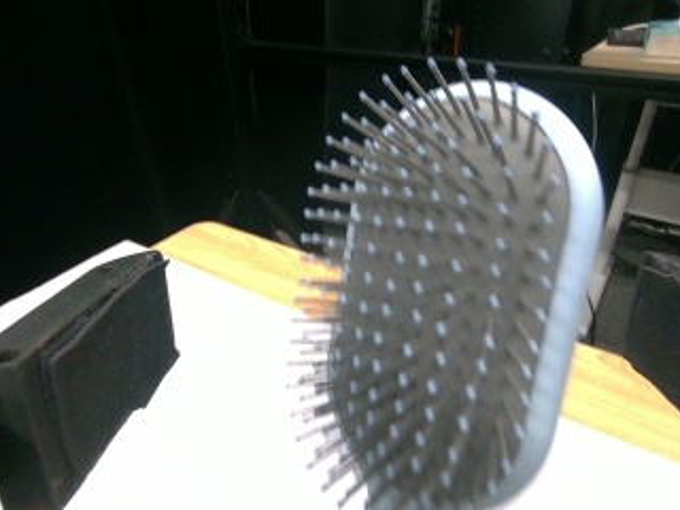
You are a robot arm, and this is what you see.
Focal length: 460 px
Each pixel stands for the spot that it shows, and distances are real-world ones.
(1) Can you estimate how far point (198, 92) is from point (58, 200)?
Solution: 19.5in
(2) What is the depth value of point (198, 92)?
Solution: 52.9in
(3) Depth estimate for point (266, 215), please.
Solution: 61.1in
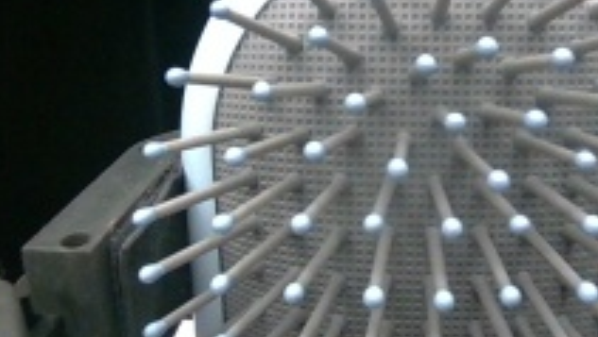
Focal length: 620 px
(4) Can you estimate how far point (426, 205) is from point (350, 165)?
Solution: 0.4in
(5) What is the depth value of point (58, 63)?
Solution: 47.3in
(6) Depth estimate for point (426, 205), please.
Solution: 3.2in
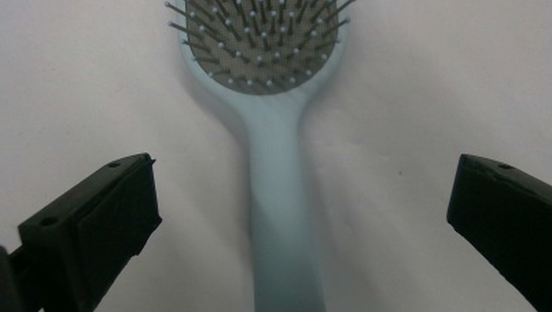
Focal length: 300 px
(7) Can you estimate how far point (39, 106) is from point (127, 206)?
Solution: 4.2in
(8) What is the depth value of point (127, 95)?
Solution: 5.5in
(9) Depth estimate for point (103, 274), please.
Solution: 2.6in
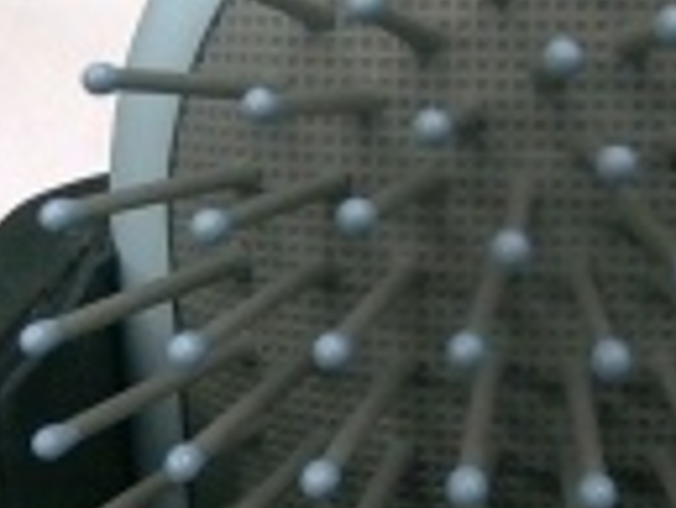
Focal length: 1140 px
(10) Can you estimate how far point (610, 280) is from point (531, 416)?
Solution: 0.5in
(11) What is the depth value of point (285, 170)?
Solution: 3.3in
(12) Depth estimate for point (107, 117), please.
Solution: 14.1in
